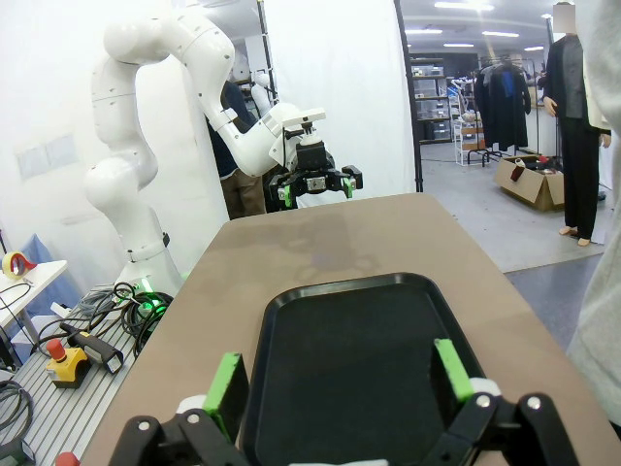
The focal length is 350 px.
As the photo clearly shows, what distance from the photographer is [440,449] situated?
77mm

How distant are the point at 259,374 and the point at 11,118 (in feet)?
8.155

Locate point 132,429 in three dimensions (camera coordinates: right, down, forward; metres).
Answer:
(-0.052, 0.056, 0.089)

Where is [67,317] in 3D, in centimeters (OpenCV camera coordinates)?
(-67.1, 20.9, 83.8)

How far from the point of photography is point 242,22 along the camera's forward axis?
4344mm

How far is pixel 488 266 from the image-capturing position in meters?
0.508

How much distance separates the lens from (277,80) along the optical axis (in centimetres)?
222.9

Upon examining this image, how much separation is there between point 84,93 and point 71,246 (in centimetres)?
102.2

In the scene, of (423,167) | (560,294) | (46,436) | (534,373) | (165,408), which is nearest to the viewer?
(534,373)

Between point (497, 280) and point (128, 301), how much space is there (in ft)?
2.583

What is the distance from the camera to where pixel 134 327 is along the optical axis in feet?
2.404

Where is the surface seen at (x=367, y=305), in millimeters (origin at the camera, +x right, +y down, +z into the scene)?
(91, 87, 494)

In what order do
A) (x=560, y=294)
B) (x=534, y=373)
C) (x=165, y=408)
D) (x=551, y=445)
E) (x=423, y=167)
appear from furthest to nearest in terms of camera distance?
(x=423, y=167) > (x=560, y=294) > (x=165, y=408) > (x=534, y=373) > (x=551, y=445)

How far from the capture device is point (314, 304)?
525mm

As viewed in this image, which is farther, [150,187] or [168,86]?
[150,187]

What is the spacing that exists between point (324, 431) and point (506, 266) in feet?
7.174

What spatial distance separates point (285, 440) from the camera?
31.0 centimetres

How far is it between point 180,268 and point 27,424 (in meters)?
1.639

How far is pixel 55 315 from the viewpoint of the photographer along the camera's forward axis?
4.414ft

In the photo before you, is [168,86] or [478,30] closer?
[168,86]

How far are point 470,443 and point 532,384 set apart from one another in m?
0.303

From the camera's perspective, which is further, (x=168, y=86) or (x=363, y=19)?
(x=363, y=19)

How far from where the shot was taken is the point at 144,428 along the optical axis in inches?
3.51
